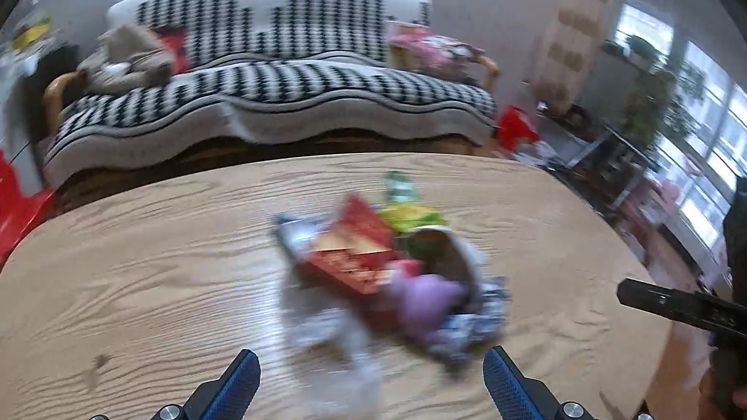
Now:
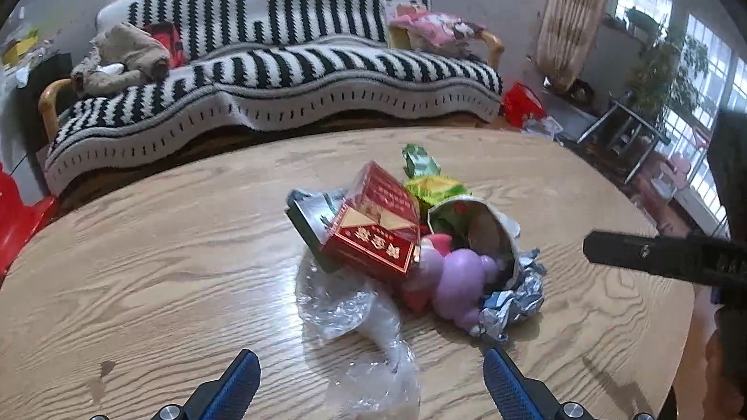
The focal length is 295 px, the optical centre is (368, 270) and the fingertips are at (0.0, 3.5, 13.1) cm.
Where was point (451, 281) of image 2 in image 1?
[416, 303]
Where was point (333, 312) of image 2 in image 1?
[307, 324]
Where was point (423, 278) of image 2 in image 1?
[390, 299]
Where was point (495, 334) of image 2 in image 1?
[455, 352]
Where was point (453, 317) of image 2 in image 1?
[417, 335]
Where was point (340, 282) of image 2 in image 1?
[316, 298]
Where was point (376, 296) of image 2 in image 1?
[346, 313]
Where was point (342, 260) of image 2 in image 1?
[318, 279]
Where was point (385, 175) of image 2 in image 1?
[361, 205]
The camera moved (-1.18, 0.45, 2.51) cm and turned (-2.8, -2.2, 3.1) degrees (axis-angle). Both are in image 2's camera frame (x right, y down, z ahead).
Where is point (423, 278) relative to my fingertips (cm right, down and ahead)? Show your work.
Same point in image 1: (390, 299)
Lens distortion: small
With the camera's turn undone = (390, 299) rotated by (2.8, 2.2, -3.1) degrees = (402, 283)
Shift in x = 402 - 423 = -21 px
Pixels from centre = 402 - 368 = 34 px
Depth = (focal length * move right - pixels from centre * move ahead) / shift = (295 * (-1.18) - 34 * 2.51) / (-21) = (-348.1 - 85.34) / (-21) = -433.44 / (-21) = 20.6 cm
Right of the camera = (x - centre x) * depth / focal length = (423 - 368) * 20.6 / 295 = 3.8 cm
Down from the camera = (y - centre y) * depth / focal length = (278 - 270) * 20.6 / 295 = 0.6 cm
From the fingertips = (right, down, depth) - fingertips = (3.8, 0.6, 20.6) - (0.0, 3.5, 13.1) = (3.8, -2.9, 7.5) cm
Is that point where the fingertips would close? no
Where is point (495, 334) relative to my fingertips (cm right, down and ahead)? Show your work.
Same point in image 1: (455, 352)
Lens distortion: too large to triangulate
Depth ~ 19.3 cm
Right of the camera ~ 9.1 cm
Down from the camera ~ 4.6 cm
From the fingertips = (right, down, depth) - fingertips = (9.1, 4.6, 19.3) - (0.0, 3.5, 13.1) = (9.1, 1.1, 6.2) cm
Is that point where the fingertips would close? no
